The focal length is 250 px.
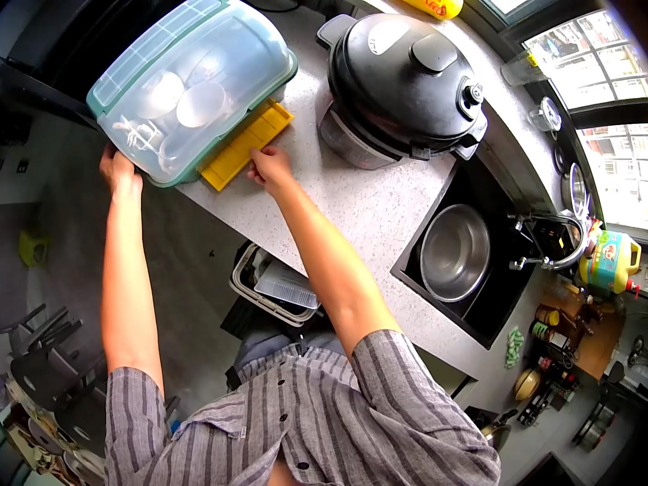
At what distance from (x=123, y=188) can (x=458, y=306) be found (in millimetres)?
1112

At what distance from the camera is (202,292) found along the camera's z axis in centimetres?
122.7

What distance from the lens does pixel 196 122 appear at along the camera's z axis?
38.9 cm

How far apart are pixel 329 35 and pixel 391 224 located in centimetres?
44.1

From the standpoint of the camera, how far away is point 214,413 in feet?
0.724

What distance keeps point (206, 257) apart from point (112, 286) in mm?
1062

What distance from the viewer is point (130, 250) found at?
280 mm

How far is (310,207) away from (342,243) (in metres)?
0.084

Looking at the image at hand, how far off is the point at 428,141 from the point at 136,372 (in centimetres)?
52.8

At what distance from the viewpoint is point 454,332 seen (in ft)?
2.262

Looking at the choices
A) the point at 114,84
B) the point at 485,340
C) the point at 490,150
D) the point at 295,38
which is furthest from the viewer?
the point at 485,340

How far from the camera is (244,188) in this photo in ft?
1.731

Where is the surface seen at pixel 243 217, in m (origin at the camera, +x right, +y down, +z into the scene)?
(-0.179, -0.058, 0.535)

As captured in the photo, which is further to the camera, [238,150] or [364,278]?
[238,150]

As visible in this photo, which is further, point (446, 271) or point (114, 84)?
point (446, 271)

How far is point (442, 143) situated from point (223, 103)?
0.378 metres

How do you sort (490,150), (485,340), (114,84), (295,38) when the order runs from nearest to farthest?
1. (114,84)
2. (295,38)
3. (490,150)
4. (485,340)

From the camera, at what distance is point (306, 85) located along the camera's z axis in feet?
1.708

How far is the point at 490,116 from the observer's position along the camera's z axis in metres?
0.444

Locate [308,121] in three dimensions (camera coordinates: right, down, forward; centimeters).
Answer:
(-3.3, -28.4, 53.5)

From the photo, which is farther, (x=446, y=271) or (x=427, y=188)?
(x=446, y=271)

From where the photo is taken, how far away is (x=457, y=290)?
80.3 cm

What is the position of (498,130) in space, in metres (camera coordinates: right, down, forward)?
(0.447, -0.282, 0.470)
